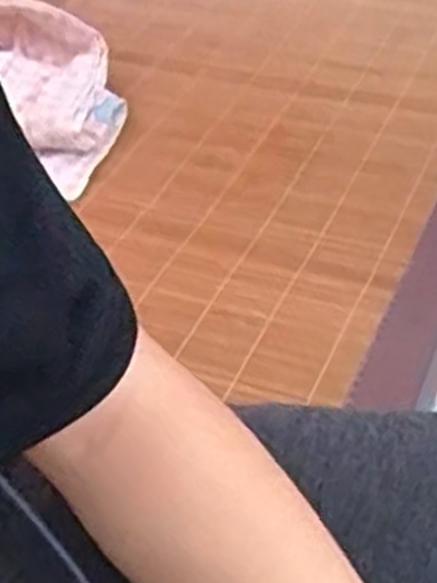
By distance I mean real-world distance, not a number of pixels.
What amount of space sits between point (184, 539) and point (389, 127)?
1.950ft

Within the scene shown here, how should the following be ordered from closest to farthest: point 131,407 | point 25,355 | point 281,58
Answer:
point 25,355 → point 131,407 → point 281,58

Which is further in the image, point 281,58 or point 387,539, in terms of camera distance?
point 281,58

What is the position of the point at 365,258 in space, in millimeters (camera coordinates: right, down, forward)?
(119, -26, 725)

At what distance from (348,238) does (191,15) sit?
419 millimetres

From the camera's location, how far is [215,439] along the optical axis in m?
0.350

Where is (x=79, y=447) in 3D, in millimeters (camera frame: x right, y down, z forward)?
(-54, 61, 346)

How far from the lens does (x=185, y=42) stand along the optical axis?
3.253 ft

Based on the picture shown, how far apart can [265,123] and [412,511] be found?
1.810 ft

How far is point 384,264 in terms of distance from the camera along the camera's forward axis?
719 millimetres

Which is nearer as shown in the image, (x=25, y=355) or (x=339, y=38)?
(x=25, y=355)

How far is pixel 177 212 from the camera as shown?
80.1cm

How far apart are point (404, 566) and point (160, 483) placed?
11.3 cm

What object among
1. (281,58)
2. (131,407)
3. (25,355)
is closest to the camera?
(25,355)

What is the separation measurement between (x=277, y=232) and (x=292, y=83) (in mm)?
228

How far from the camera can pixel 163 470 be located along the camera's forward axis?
1.120ft

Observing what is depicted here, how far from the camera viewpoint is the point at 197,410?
14.01 inches

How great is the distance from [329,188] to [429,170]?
9.0 cm

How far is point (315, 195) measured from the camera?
789 millimetres

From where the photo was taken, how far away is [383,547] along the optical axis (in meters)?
0.371

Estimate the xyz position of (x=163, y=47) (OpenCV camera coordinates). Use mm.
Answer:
(-59, -261, 992)

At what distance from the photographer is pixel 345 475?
391 mm
